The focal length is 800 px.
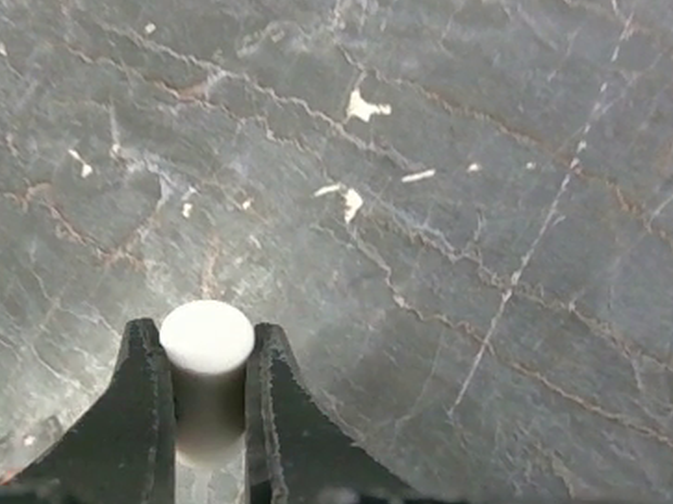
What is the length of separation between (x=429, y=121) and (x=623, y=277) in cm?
5.7

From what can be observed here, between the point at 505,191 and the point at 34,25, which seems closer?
the point at 505,191

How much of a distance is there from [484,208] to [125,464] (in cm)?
13.3

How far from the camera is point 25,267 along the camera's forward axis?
8.17 inches

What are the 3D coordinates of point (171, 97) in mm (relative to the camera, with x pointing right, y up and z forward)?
(-45, 42, 211)

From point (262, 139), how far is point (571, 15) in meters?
0.081

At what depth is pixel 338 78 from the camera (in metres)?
0.207

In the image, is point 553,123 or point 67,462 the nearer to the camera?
point 67,462

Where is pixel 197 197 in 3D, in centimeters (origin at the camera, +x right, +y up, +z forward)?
(-3.6, 1.4, 20.5)

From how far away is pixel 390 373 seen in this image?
19.2 cm

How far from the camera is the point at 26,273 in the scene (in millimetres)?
207

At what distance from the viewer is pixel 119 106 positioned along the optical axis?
0.697 feet

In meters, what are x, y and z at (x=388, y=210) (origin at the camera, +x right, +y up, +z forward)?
(0.012, 0.010, 0.199)

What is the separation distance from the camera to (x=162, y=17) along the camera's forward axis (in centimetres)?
21.6

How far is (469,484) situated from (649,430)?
40 millimetres

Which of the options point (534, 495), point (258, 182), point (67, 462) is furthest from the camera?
point (258, 182)

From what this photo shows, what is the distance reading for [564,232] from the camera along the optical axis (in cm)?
19.4

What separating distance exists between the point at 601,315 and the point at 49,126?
14.9cm

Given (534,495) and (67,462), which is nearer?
(67,462)

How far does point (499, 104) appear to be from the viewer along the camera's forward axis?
7.90 inches

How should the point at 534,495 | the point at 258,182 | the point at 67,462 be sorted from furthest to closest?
the point at 258,182 → the point at 534,495 → the point at 67,462

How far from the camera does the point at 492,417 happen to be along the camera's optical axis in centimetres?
18.8

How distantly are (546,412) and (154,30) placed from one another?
5.48 inches
